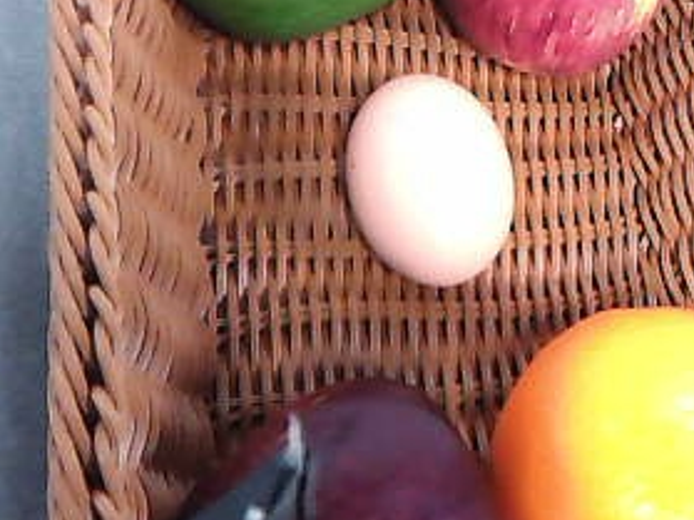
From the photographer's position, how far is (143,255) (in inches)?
10.41

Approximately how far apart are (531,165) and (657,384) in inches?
4.23

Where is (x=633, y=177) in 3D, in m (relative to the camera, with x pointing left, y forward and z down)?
(-0.088, 0.342, -0.025)

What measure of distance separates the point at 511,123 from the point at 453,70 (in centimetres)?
2.5

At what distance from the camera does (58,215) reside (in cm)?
25.1

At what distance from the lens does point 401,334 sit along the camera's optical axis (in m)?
0.313

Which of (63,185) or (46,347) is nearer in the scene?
(63,185)

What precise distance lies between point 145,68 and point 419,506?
131mm

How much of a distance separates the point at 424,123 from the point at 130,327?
9.4 cm

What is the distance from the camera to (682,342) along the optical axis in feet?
0.841

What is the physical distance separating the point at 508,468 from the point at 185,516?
7.1 centimetres

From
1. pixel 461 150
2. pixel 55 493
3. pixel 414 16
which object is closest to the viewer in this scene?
pixel 55 493

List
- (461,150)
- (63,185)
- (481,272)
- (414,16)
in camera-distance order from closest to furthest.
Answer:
1. (63,185)
2. (461,150)
3. (481,272)
4. (414,16)

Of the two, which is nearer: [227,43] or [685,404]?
[685,404]

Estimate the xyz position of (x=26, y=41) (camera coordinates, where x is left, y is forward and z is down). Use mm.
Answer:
(89, 341, -63)

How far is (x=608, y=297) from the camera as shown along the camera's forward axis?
32.6cm

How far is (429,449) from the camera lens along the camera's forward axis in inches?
9.29

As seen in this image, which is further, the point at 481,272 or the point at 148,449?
the point at 481,272

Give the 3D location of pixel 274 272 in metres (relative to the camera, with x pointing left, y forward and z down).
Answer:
(0.019, 0.313, 0.003)

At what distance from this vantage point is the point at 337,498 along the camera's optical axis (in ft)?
0.748

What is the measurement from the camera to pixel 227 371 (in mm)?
298

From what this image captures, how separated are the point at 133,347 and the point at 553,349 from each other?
3.75 inches

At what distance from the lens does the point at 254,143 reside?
0.325 metres
